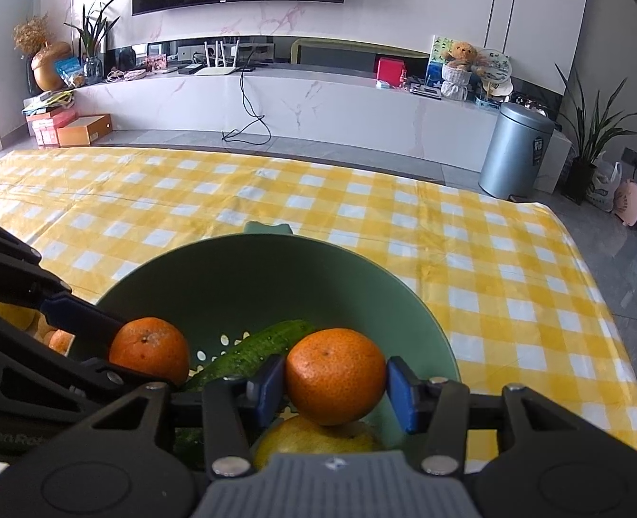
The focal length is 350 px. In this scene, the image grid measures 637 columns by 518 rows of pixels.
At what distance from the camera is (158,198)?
40.6cm

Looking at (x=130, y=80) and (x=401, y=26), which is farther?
(x=130, y=80)

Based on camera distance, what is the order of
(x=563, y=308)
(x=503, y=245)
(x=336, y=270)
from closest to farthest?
(x=336, y=270) < (x=563, y=308) < (x=503, y=245)

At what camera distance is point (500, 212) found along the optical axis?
43.8 cm

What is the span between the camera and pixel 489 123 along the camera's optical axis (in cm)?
138.9

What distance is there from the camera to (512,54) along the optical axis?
4.441ft

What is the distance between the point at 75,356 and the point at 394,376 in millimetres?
152

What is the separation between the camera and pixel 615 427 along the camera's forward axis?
0.19 m

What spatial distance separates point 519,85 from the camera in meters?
1.44

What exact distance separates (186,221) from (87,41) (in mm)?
2223

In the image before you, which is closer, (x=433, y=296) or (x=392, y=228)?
(x=433, y=296)

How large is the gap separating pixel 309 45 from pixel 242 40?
35.8 centimetres

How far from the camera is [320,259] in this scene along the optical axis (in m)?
0.22

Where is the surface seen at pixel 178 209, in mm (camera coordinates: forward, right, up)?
(389, -162, 58)

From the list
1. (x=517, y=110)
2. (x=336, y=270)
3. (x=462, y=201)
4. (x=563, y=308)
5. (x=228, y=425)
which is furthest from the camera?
(x=517, y=110)

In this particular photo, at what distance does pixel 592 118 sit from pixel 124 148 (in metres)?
1.99

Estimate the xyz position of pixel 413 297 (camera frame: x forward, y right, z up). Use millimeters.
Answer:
(189, 51, -21)

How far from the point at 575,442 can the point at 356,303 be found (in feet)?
0.56

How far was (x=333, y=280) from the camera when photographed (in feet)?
0.73

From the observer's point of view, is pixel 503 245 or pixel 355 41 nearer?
pixel 503 245

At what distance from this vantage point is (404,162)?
1.52 meters

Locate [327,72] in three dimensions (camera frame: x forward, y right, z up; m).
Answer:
(1.585, 0.032, 0.919)

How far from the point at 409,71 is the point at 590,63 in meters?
1.00
